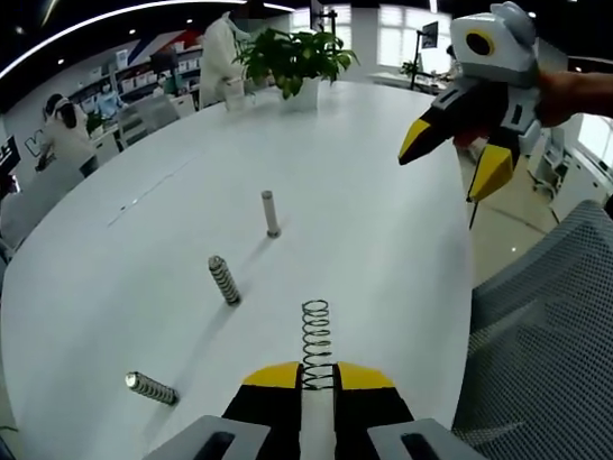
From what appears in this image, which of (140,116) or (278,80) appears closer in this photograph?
(278,80)

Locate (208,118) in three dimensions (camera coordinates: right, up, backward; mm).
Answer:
(-418, 481, -870)

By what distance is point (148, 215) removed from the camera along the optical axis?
0.347 m

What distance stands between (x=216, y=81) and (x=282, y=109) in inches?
32.38

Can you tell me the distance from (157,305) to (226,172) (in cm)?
28.8

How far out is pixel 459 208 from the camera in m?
0.316

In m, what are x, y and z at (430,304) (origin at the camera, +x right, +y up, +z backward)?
(0.120, -0.071, -0.200)

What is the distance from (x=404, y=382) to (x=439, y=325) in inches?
2.57

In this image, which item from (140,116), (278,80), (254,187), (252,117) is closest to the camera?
(254,187)

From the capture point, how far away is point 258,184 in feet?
1.252

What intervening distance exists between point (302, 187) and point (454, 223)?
23.1 cm

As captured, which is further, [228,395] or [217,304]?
[217,304]

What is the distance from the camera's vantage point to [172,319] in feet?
0.665

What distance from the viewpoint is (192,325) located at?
7.77 inches

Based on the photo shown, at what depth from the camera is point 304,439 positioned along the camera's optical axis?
4.77 inches

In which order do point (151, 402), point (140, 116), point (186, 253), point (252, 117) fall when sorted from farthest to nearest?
1. point (140, 116)
2. point (252, 117)
3. point (186, 253)
4. point (151, 402)

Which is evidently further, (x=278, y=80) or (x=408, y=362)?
(x=278, y=80)

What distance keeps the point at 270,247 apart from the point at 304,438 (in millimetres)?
200

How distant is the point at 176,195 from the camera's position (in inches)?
15.11

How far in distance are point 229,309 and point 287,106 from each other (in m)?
0.757

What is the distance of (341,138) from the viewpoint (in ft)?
1.738

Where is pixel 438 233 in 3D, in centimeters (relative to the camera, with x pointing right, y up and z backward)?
(17.0, -0.2, -27.4)

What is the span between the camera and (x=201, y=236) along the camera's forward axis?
0.963 ft
